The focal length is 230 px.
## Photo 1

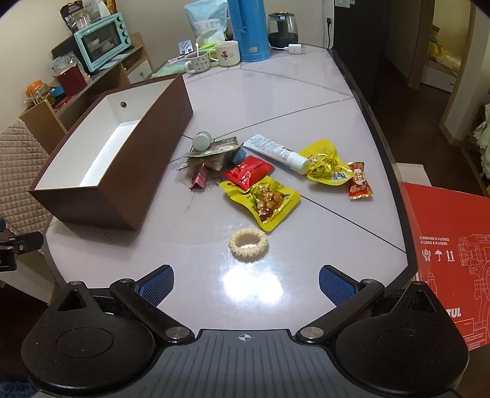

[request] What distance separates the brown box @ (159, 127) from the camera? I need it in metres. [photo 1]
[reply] 0.381
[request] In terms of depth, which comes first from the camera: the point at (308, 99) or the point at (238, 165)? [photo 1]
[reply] point at (238, 165)
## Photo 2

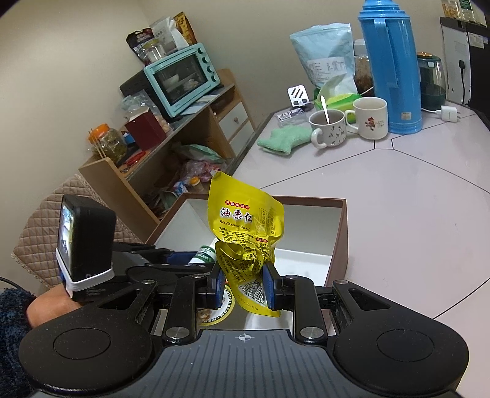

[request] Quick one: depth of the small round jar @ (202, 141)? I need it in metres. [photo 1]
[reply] 0.401
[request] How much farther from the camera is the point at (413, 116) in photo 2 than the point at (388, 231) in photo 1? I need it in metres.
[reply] 0.090
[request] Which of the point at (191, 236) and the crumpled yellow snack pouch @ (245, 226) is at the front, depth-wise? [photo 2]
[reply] crumpled yellow snack pouch @ (245, 226)
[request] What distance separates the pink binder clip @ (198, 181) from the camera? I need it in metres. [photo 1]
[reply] 0.369
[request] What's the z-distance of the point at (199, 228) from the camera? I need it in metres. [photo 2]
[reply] 0.386
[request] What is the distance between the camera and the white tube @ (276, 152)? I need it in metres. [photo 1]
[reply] 0.378
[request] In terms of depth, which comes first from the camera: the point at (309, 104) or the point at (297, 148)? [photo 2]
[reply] point at (297, 148)
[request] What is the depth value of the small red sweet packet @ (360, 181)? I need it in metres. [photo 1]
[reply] 0.333
